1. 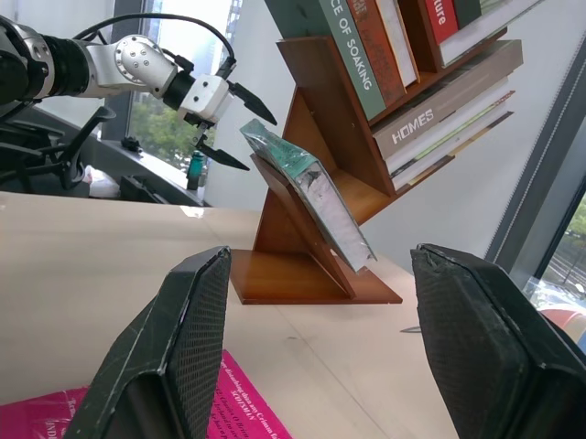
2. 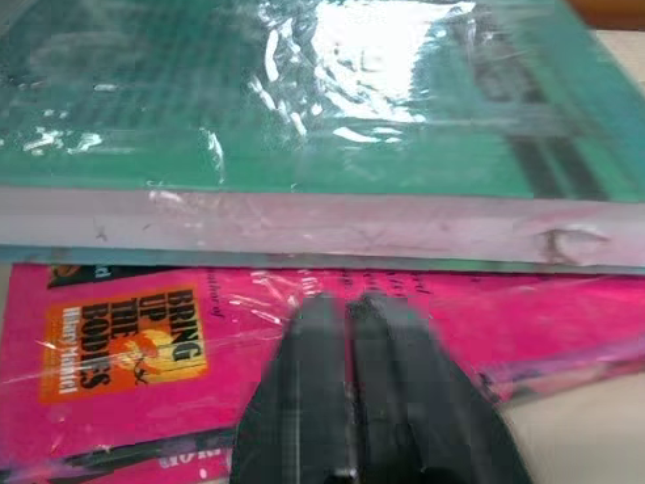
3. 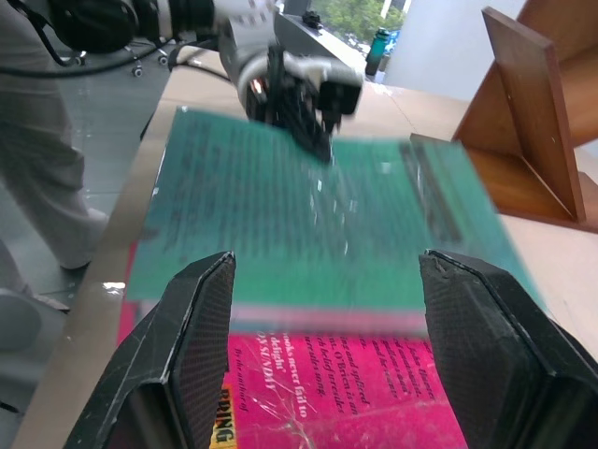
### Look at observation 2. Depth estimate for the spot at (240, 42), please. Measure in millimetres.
205 mm

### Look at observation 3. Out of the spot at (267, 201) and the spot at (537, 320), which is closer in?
the spot at (537, 320)

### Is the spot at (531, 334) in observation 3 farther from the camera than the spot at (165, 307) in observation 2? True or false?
false

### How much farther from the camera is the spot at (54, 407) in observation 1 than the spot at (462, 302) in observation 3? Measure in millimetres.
173 mm

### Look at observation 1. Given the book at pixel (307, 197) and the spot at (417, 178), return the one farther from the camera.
the spot at (417, 178)

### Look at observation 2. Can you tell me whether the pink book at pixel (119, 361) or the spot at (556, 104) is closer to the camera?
the pink book at pixel (119, 361)

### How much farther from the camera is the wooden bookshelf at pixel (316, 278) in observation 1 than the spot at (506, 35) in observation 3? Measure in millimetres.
182 mm

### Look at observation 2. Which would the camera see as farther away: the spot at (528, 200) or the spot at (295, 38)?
the spot at (295, 38)

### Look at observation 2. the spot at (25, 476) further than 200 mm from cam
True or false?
false

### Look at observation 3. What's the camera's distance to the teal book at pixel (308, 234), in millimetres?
224 mm

